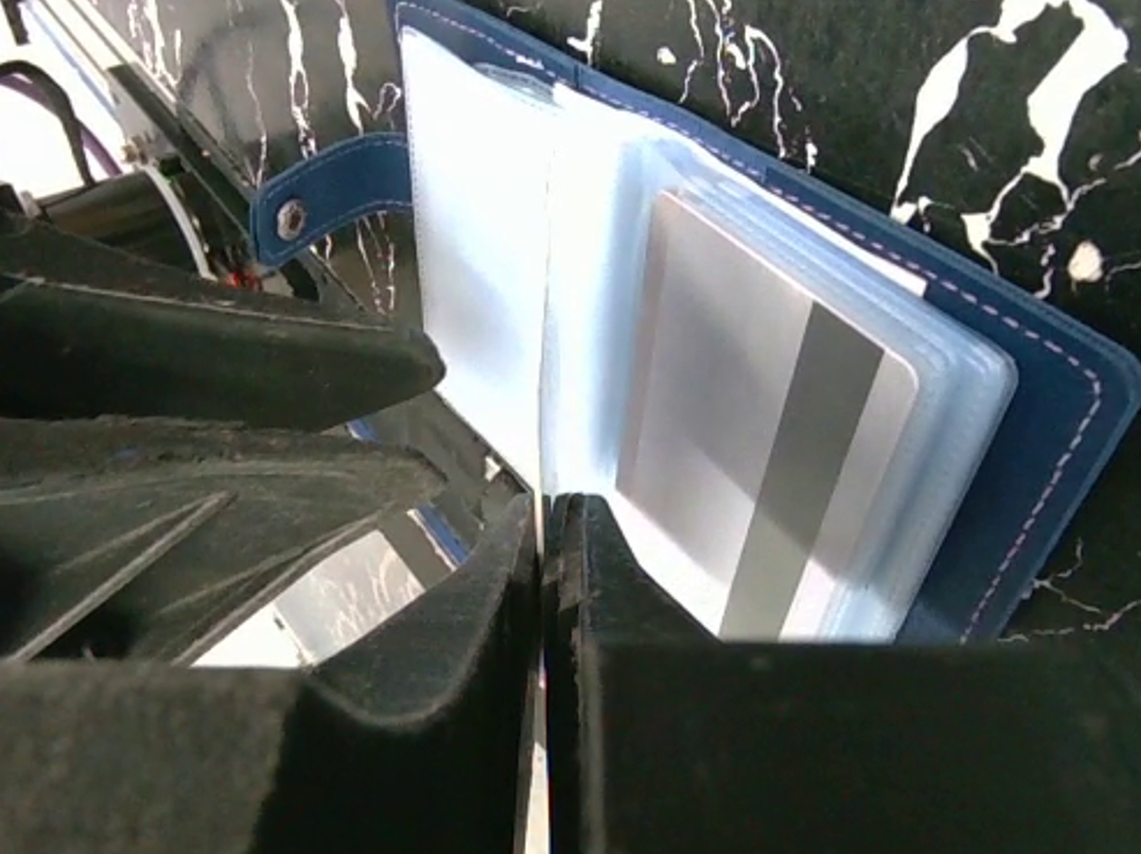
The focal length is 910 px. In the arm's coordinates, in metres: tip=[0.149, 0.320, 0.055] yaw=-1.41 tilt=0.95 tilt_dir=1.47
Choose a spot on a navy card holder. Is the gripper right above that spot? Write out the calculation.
Navy card holder: pixel (1044, 464)
Spot straight below the gripper: (681, 442)
Offset right in the image ≈ 0.057 m
Offset up in the image ≈ 0.031 m (measured parallel to the ground, though from here the point appears below the landing spot)
Image right, in the arm's axes = (cos(yaw), sin(yaw)) = (cos(-1.41), sin(-1.41)) = (0.160, -0.987)
Image up, in the arm's axes = (-sin(yaw), cos(yaw)) = (0.987, 0.160)
Move = offset right × image right + offset up × image up = 0.057 × (0.160, -0.987) + 0.031 × (0.987, 0.160) = (0.040, -0.051) m
Goal = tip + move = (0.149, 0.320) + (0.040, -0.051) = (0.189, 0.269) m
Distance to move = √(0.040² + (-0.051)²) = 0.065 m
Lined up (within 0.02 m)? 0.065 ≥ 0.02, so no
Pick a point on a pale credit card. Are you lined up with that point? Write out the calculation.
Pale credit card: pixel (774, 433)
Spot straight below the gripper: (681, 442)
Offset right in the image ≈ 0.020 m
Offset up in the image ≈ 0.015 m
Image right, in the arm's axes = (cos(yaw), sin(yaw)) = (cos(-1.41), sin(-1.41)) = (0.160, -0.987)
Image up, in the arm's axes = (-sin(yaw), cos(yaw)) = (0.987, 0.160)
Move = offset right × image right + offset up × image up = 0.020 × (0.160, -0.987) + 0.015 × (0.987, 0.160) = (0.018, -0.017) m
Goal = tip + move = (0.149, 0.320) + (0.018, -0.017) = (0.167, 0.303) m
Distance to move = √(0.018² + (-0.017)²) = 0.025 m
Lined up (within 0.02 m)? 0.025 ≥ 0.02, so no
